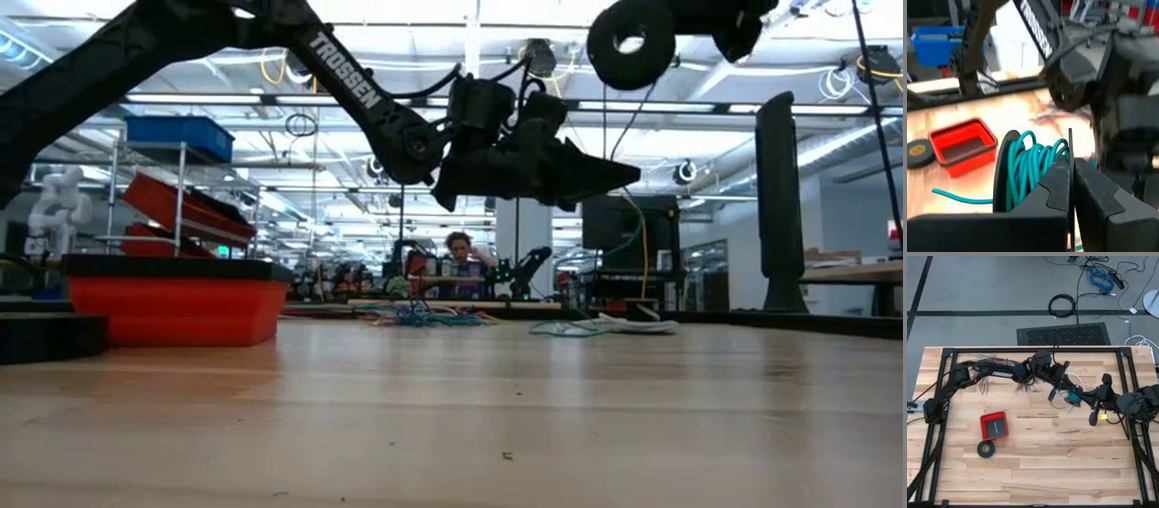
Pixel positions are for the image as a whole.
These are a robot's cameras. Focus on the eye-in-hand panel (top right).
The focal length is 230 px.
Tell me the sideways distance I'd have to cover to line up with the small coil @ (1028, 164).
a. left by 2 centimeters
b. right by 2 centimeters
a.

